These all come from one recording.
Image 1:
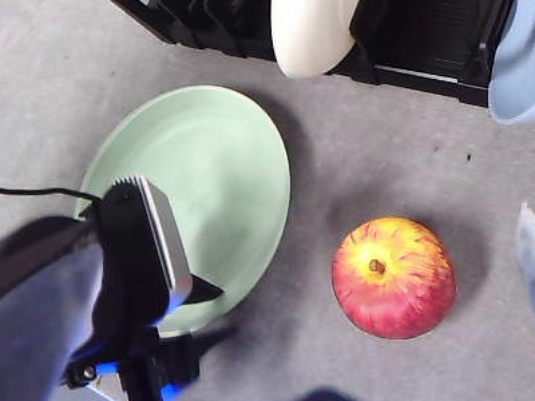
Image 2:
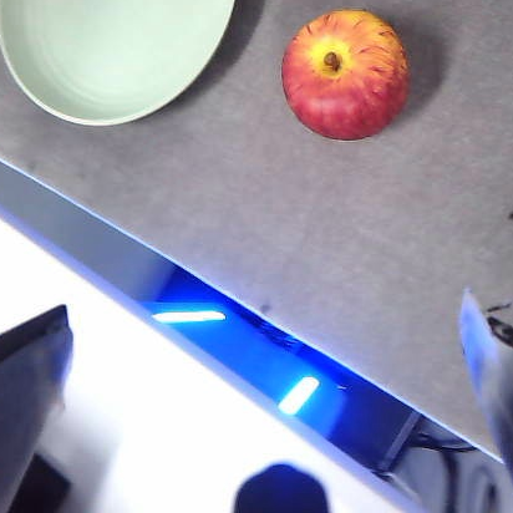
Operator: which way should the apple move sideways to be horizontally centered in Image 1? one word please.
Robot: left
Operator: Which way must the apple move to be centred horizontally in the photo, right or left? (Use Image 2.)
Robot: left
